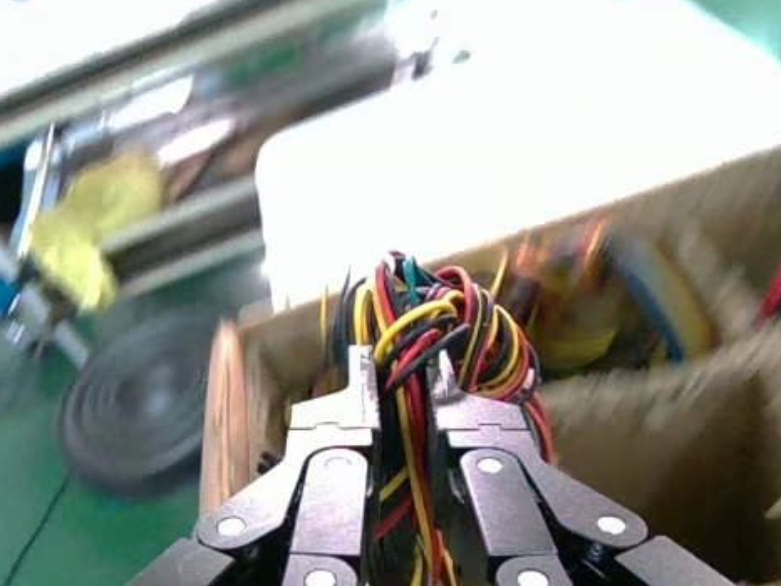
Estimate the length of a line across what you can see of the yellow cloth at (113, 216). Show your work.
True size ≈ 33.9 cm
Opposite edges: (53, 280), (160, 169)
Size in the image = √((160 − 53)² + (280 − 169)²) = 154 px
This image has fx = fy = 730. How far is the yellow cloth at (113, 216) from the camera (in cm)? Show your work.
Depth = focal length × true size / size in the image = 730 × 33.9 / 154 = 160.7 cm
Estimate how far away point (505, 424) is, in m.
0.130
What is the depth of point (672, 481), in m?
0.298
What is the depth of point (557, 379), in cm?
32.7
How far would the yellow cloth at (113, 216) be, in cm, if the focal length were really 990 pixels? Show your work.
Depth = focal length × true size / size in the image = 990 × 33.9 / 154 = 217.9 cm
